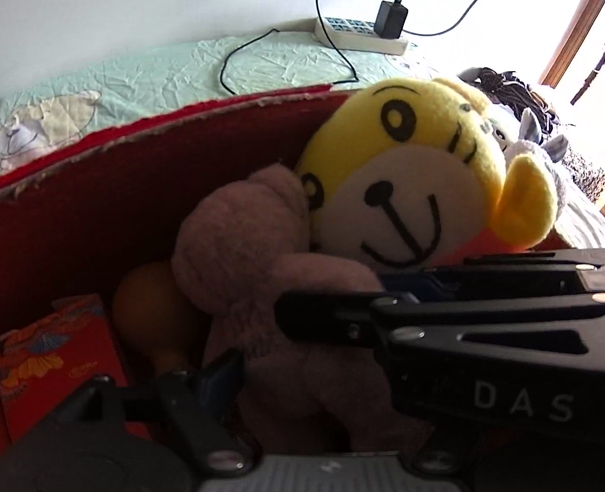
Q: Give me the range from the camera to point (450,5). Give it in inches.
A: Approximately 26.2 inches.
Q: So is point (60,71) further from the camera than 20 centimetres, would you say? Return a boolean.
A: True
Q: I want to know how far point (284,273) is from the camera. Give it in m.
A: Approximately 0.134 metres.
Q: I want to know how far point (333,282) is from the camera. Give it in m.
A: Approximately 0.125 metres.
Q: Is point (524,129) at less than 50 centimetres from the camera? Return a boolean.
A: True
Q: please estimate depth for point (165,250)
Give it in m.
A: Approximately 0.192 metres.
